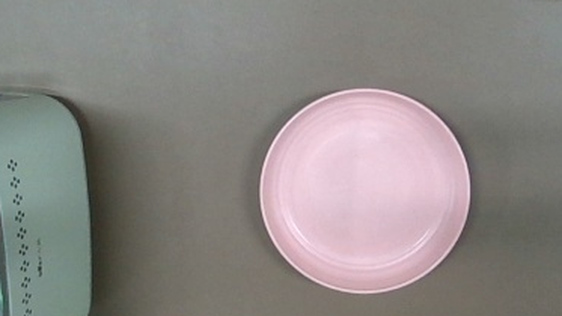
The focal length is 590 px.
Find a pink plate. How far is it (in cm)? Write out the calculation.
Position in the image: (363, 190)
Opposite edges: (259, 191), (470, 191)
Apparent size = 470 − 259 = 211 px
Actual size ≈ 20.3 cm
Distance = focal length × actual size ÷ apparent size = 590 × 20.3 ÷ 211 = 56.8 cm
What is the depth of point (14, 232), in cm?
43.5
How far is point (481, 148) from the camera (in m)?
0.567
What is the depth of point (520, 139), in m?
0.564
